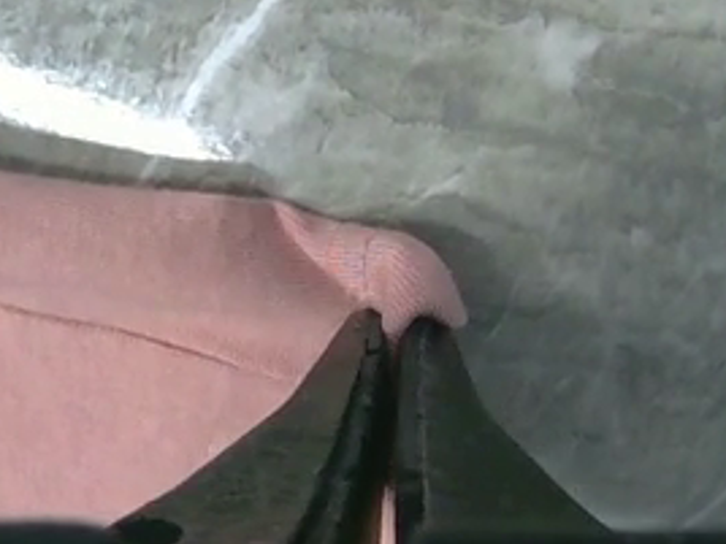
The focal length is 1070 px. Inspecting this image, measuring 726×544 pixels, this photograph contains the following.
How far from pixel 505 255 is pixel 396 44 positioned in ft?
0.105

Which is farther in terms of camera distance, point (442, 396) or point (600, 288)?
point (600, 288)

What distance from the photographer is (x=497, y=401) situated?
0.154m

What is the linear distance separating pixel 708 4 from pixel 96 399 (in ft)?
0.344

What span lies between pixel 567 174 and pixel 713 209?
0.064ft

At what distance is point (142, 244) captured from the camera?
5.99 inches

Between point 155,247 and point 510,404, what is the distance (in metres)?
0.055

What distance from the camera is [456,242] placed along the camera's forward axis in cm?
14.6

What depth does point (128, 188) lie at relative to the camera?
0.502 ft

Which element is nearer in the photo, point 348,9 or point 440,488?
point 440,488

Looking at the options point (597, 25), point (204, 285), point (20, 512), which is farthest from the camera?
point (20, 512)

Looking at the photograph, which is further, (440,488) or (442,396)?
(442,396)

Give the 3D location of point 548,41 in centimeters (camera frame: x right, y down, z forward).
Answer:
(2.3, -2.9, 13.2)

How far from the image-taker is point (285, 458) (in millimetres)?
94

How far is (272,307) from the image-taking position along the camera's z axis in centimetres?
15.1

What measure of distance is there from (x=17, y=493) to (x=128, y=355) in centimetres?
3.3

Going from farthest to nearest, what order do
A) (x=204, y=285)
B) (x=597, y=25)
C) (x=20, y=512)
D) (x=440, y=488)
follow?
1. (x=20, y=512)
2. (x=204, y=285)
3. (x=597, y=25)
4. (x=440, y=488)

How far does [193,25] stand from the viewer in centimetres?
14.2

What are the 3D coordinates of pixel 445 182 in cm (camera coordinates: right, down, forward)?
(1.1, -1.2, 14.3)

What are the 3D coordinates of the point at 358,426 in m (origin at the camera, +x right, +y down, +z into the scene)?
(0.000, 0.015, 0.103)

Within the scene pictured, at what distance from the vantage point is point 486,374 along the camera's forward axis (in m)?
0.153

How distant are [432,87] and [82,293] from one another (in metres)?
0.059

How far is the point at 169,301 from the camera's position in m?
0.154
